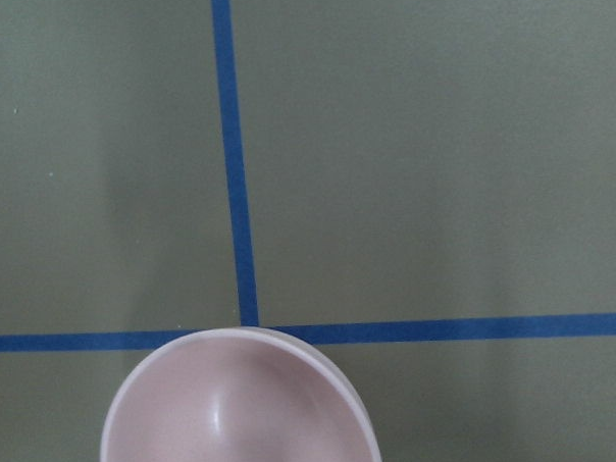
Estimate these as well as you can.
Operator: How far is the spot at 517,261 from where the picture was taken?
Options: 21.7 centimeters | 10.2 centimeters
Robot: 21.7 centimeters
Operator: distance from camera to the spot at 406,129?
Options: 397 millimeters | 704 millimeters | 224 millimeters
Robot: 224 millimeters
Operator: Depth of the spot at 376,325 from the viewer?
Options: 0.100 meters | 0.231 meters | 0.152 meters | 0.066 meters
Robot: 0.231 meters
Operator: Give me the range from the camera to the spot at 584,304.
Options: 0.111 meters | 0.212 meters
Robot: 0.212 meters
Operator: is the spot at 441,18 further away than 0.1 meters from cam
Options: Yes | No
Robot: Yes
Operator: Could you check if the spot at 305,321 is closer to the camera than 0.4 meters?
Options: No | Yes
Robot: Yes
